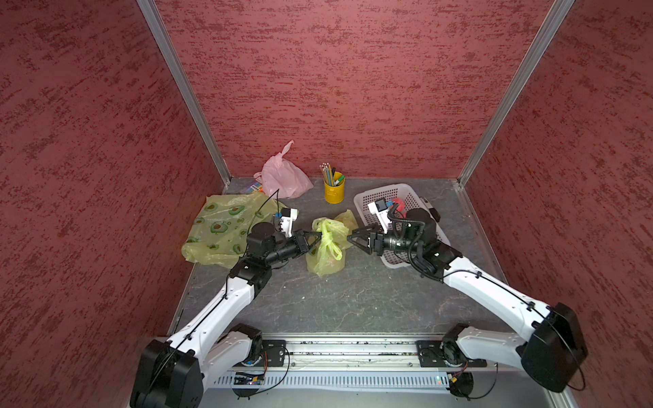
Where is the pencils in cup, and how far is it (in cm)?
(328, 172), 104.0 cm
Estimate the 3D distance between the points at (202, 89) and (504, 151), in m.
1.189
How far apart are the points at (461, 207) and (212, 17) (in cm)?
118.7
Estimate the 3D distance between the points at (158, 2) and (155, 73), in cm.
19.6
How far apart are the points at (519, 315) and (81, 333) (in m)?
0.905
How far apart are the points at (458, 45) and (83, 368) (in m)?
1.335
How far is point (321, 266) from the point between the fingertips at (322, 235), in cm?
10.0
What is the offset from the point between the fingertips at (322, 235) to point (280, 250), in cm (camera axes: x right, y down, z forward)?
-10.8, 2.8, -9.3
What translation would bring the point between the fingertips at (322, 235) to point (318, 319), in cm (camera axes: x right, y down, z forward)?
-1.7, 28.9, 6.8
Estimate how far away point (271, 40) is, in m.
0.784
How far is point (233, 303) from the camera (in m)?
0.515
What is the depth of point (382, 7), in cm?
71.7
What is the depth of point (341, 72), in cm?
85.9
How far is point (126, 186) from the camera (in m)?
0.664
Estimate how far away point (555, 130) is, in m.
0.753
